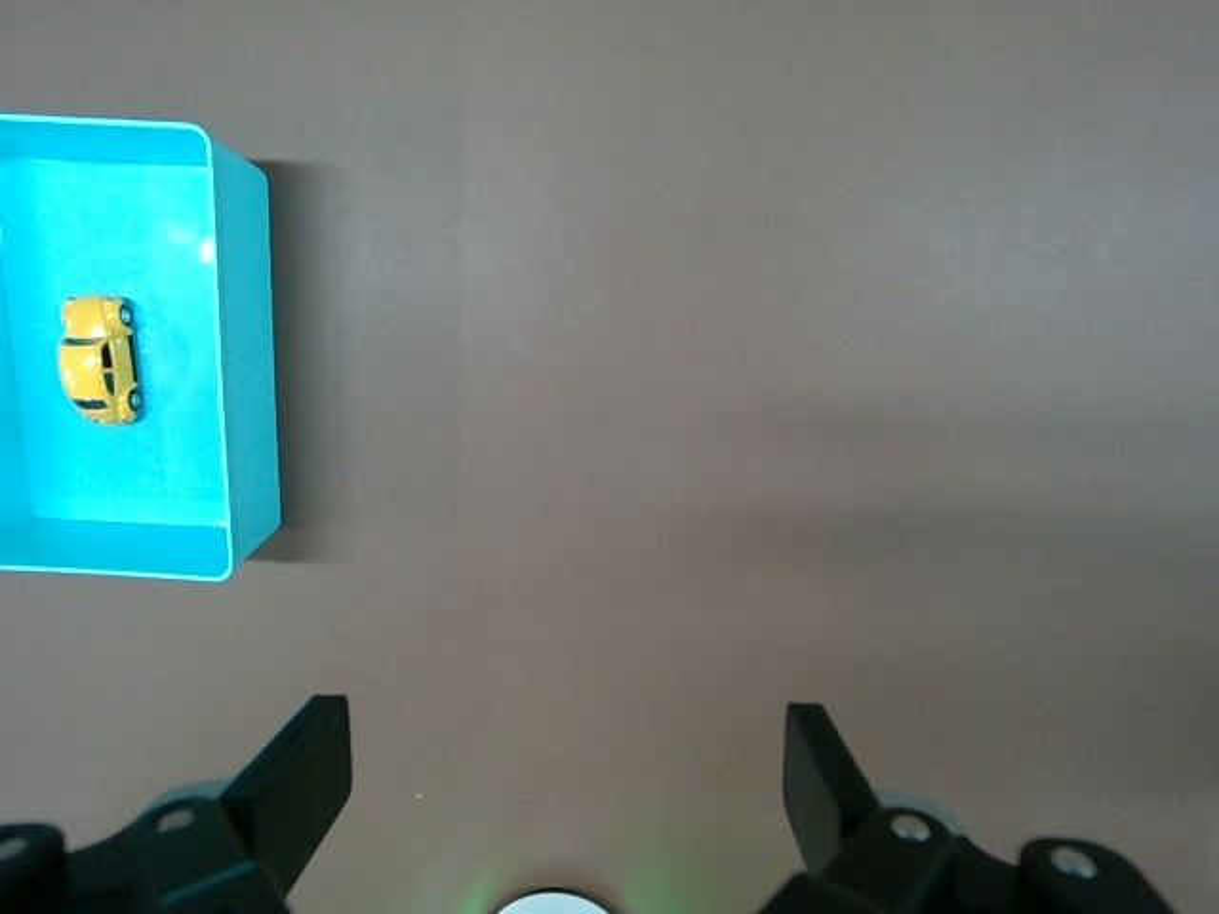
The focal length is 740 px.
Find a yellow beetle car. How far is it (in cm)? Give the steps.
Position in the image: (99, 379)
Endpoints: (100, 296), (100, 421)
Size in pixels = 421 - 296 = 125 px
Physical size: about 10.3 cm
Distance = focal length * physical size / size in pixels = 740 * 10.3 / 125 = 61.0 cm
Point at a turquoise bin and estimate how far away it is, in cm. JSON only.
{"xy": [138, 210], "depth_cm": 59.3}
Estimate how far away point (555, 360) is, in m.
0.612
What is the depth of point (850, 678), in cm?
66.7
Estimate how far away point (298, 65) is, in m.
0.568
